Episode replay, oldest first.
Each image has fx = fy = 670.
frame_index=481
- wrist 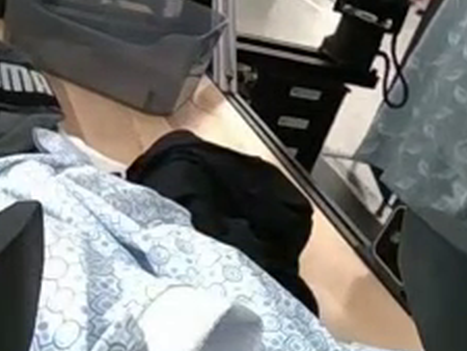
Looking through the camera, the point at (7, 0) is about 617mm away.
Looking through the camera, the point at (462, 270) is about 93mm away.
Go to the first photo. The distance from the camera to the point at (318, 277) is 439mm.
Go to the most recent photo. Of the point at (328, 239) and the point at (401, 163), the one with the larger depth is the point at (401, 163).
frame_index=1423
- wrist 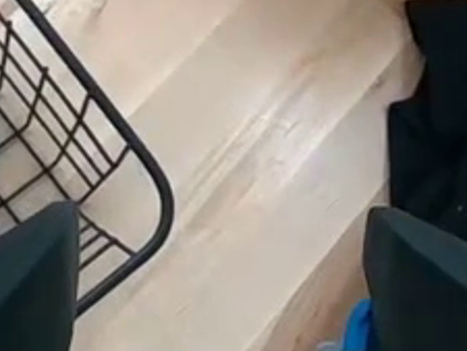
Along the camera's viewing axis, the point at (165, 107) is 382mm out.
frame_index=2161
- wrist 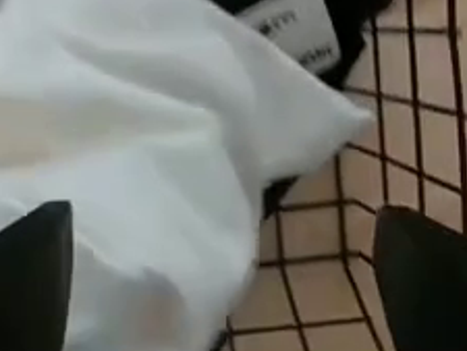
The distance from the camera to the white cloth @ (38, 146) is 172mm.
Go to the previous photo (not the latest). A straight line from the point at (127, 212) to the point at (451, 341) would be 298mm long.
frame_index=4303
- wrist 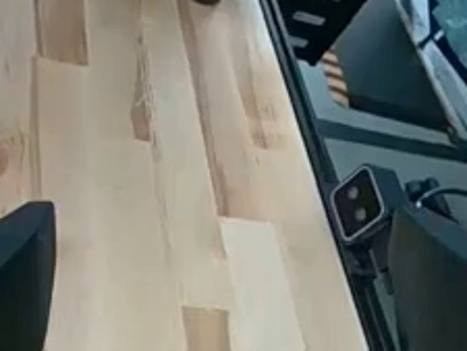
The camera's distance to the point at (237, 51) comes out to 607mm.
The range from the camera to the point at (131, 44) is 543mm.
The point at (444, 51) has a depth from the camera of 2824mm.
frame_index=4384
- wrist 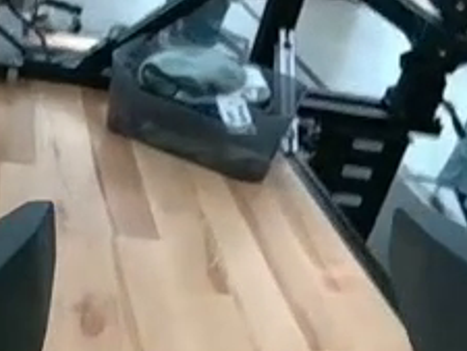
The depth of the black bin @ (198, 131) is 695mm.
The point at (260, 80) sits 769mm from the camera.
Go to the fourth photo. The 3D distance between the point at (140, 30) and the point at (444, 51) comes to 2483mm.
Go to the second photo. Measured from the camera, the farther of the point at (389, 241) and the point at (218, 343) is the point at (218, 343).
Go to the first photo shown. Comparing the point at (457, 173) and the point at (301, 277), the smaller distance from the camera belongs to the point at (301, 277).
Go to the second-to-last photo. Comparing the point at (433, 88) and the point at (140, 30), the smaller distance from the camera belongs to the point at (140, 30).
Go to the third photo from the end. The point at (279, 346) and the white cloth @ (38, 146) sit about 190mm from each other.
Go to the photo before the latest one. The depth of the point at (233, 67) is 588mm.
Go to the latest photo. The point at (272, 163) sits 759mm from the camera.
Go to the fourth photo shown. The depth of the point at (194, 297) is 426mm.
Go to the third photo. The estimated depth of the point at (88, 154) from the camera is 172mm.
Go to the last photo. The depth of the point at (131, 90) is 696mm.
